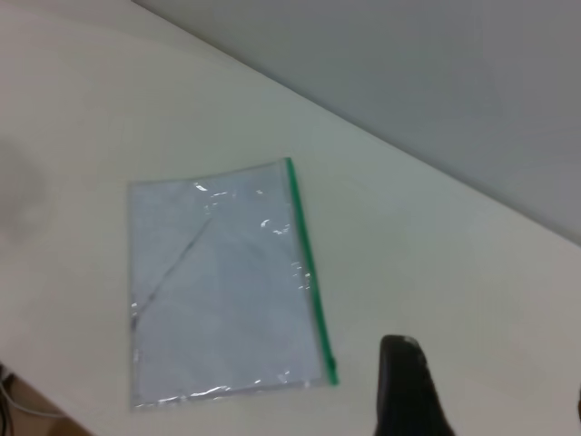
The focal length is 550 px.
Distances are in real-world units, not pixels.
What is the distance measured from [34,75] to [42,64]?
27 millimetres

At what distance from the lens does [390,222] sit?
780mm

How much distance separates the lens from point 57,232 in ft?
2.378

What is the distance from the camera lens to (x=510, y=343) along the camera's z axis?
0.695 m

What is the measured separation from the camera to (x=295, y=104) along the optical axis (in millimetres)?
887

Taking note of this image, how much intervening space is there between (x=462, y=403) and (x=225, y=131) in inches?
19.66

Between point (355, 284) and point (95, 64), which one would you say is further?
point (95, 64)

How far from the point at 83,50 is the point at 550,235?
30.54 inches

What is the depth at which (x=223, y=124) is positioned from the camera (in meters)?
0.850

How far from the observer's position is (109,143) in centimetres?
81.2

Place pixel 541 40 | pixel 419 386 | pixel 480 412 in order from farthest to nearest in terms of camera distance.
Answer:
pixel 480 412
pixel 541 40
pixel 419 386

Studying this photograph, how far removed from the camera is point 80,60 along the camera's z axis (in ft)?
2.940

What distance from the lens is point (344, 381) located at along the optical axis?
0.650 m

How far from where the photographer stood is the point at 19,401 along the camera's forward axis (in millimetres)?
1410

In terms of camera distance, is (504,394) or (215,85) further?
(215,85)

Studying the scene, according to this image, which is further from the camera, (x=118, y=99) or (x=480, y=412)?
(x=118, y=99)

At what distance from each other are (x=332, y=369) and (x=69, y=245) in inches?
14.52

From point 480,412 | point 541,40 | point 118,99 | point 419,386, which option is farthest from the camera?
point 118,99

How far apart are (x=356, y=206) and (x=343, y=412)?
0.289 m

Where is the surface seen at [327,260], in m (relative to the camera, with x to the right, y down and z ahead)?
(0.056, 0.050, 0.738)

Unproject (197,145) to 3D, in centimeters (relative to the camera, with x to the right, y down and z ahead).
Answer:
(-13.1, -11.5, 82.3)

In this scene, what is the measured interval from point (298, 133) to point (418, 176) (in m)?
0.194

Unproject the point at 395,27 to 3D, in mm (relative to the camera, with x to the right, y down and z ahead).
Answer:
(128, -227, 647)
